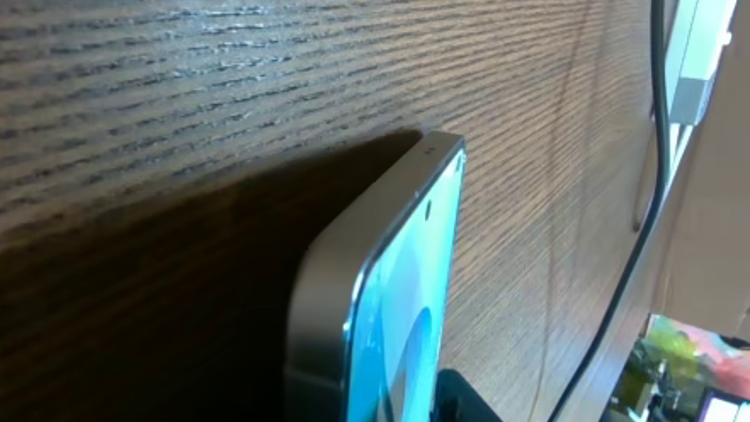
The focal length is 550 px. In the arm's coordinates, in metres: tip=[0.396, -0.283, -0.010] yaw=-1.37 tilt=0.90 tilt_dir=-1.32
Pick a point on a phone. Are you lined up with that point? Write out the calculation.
Phone: at (371, 286)
Where the gripper would land if it went straight down: (357, 398)
Offset right in the image: about -0.015 m (as if seen from straight overhead; perspective puts the point's pixel right of the landing spot)
Offset up in the image: about 0.036 m
Image right, in the arm's axes = (cos(yaw), sin(yaw)) = (cos(-1.37), sin(-1.37)) = (0.199, -0.980)
Image up, in the arm's axes = (-sin(yaw), cos(yaw)) = (0.980, 0.199)
Move = offset right * image right + offset up * image up = -0.015 * (0.199, -0.980) + 0.036 * (0.980, 0.199) = (0.032, 0.022) m
Target = tip + move = (0.396, -0.283) + (0.032, 0.022) = (0.428, -0.261) m
Length of the move = sqrt(0.032^2 + 0.022^2) = 0.039 m
Lined up (within 0.02 m)? 0.039 >= 0.02, so no
